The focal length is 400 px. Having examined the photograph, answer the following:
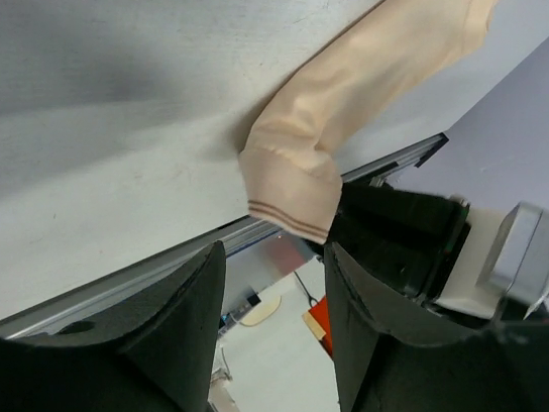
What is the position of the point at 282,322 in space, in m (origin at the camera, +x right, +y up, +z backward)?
(0.056, -0.831, -2.834)

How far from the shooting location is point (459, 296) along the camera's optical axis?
8.29 inches

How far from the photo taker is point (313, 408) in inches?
102.08

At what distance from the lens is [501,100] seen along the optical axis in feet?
2.423

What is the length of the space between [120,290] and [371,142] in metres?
0.307

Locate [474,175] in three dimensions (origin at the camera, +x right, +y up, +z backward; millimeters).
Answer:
(419, 64, -810)

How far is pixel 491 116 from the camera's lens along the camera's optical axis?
75.7 cm

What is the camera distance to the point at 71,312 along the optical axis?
11.53 inches

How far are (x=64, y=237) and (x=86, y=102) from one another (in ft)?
0.309

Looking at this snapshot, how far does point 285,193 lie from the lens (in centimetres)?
22.3

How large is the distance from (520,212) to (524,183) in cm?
69.1

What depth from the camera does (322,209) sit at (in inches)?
9.46

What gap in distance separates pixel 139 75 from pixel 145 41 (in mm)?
15

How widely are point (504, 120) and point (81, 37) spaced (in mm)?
810

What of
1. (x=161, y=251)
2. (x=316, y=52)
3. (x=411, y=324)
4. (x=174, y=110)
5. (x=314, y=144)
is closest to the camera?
(x=411, y=324)

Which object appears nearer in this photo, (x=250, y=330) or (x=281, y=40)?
(x=281, y=40)

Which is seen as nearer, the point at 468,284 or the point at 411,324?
the point at 411,324

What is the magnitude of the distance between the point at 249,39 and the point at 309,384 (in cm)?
281.1

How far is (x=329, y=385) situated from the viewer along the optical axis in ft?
8.849

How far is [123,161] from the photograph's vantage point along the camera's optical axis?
0.599 feet

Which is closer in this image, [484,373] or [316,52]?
[484,373]

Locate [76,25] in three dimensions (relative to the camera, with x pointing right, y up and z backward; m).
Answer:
(-0.056, 0.051, -0.113)

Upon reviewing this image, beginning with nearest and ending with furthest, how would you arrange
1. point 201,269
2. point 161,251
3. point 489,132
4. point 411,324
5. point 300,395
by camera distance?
1. point 411,324
2. point 201,269
3. point 161,251
4. point 489,132
5. point 300,395
